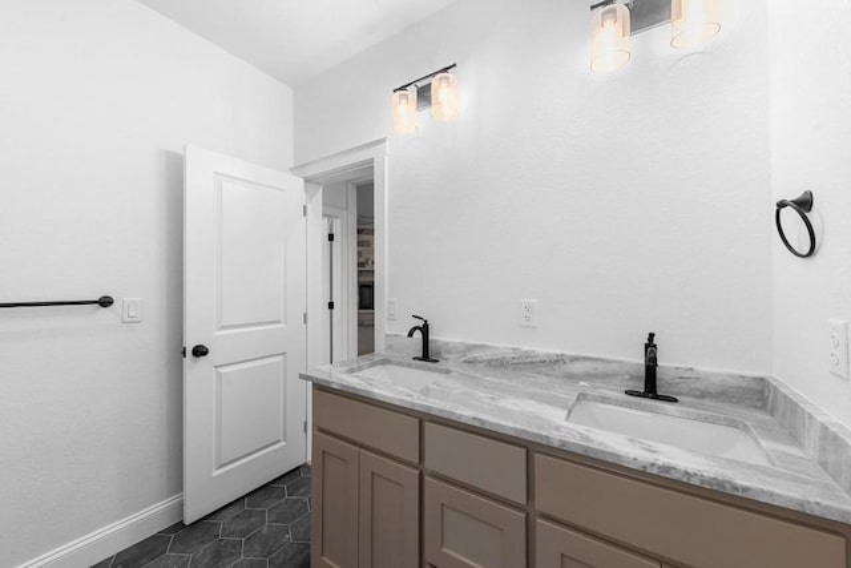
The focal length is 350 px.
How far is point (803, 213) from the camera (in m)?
0.866
